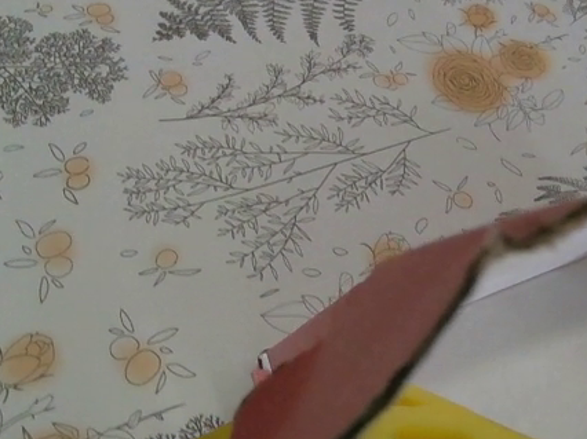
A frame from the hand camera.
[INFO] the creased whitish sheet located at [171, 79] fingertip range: 20.8cm
